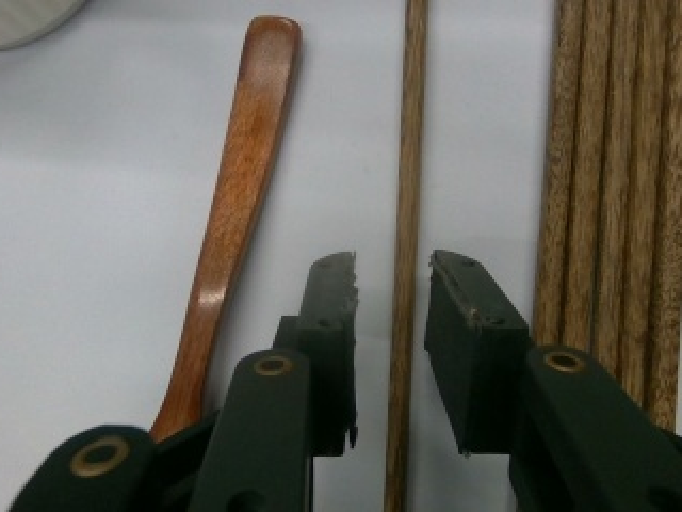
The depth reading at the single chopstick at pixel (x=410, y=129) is 122 mm.
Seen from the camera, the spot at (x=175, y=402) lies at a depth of 110 mm.
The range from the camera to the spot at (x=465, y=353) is 74 mm.
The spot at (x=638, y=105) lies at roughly 111 mm from the camera.
